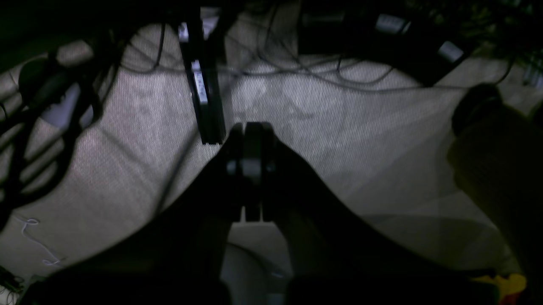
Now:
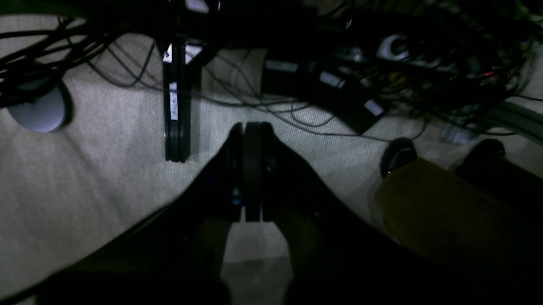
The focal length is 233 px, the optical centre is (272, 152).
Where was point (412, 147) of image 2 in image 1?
[497, 93]
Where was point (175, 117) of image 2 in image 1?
[205, 99]
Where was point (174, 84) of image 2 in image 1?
[196, 62]
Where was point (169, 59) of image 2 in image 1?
[184, 30]
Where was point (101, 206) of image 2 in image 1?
[152, 189]
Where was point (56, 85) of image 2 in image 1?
[75, 81]
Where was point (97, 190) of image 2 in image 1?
[144, 175]
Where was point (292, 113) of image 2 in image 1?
[339, 72]
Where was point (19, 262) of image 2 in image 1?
[96, 237]
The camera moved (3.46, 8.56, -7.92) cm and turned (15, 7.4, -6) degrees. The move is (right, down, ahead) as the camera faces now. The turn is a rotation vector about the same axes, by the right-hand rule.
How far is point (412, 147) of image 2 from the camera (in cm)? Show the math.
Match in image 1: (497, 93)
Lens distortion: small
With the camera's turn undone = (497, 93) rotated by (-15, -7.4, 6) degrees = (443, 177)
Shift in x = 443 - 412 = 31 px
Pixels from centre = 443 - 272 = 171 px
Depth = (focal length * move right - pixels from centre * move ahead) / shift = (233 * 3.46 - 171 * (-7.92)) / 31 = (806.18 - (-1354.32)) / 31 = 2160.5 / 31 = 69.7 cm
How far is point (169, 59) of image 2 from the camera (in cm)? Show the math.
Match in image 1: (184, 30)
Lens distortion: small
With the camera's turn undone = (184, 30) rotated by (-15, -7.4, 6) degrees = (168, 86)
Shift in y = 86 - 59 = 27 px
Pixels from centre = 86 - 152 = -66 px
Depth = (focal length * move down - pixels from centre * move ahead) / shift = (233 * 8.56 - (-66) * (-7.92)) / 27 = (1994.48 - 522.72) / 27 = 1471.76 / 27 = 54.5 cm
